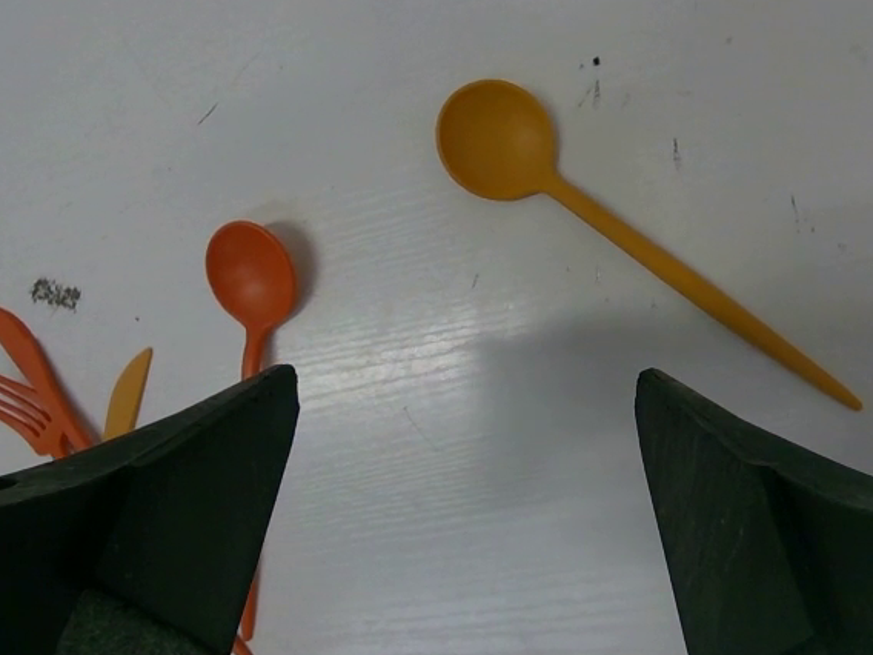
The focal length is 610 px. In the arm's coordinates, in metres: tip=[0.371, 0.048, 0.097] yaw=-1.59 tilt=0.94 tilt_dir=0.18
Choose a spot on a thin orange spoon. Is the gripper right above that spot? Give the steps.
Thin orange spoon: pixel (495, 132)
Spot straight below the gripper: (529, 365)
Offset right in the picture ~ -0.011 m
Offset up in the picture ~ 0.086 m
Picture right, in the arm's axes = (cos(yaw), sin(yaw)) = (cos(-1.59), sin(-1.59)) = (-0.019, -1.000)
Picture up, in the arm's axes = (-sin(yaw), cos(yaw)) = (1.000, -0.019)
Move = offset right * picture right + offset up * picture up = -0.011 * (-0.019, -1.000) + 0.086 * (1.000, -0.019) = (0.086, 0.009) m
Goal = tip + move = (0.371, 0.048) + (0.086, 0.009) = (0.457, 0.057) m
Distance to move = sqrt(0.086**2 + 0.009**2) = 0.086 m
Lined up (within 0.02 m)? 0.086 >= 0.02, so no
